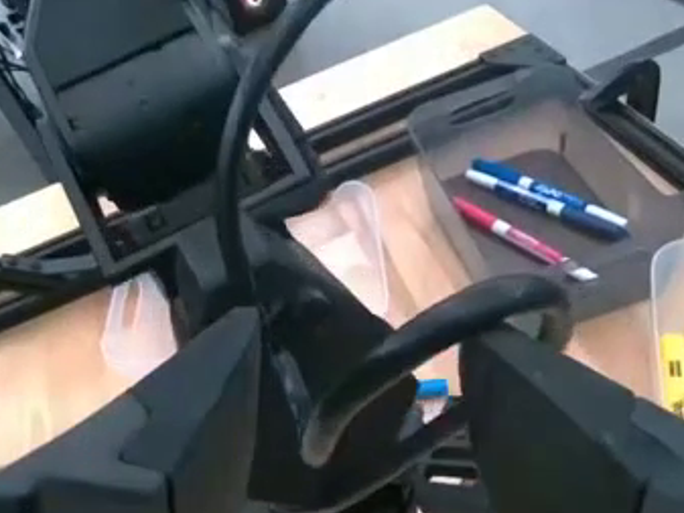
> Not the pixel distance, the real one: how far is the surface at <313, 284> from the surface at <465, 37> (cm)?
approximately 63cm
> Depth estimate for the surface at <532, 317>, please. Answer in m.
approximately 0.10m
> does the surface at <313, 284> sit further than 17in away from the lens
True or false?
false
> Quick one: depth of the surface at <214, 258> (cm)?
approximately 19cm
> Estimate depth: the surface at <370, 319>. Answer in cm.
approximately 18cm
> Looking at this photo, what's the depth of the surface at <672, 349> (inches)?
approximately 17in
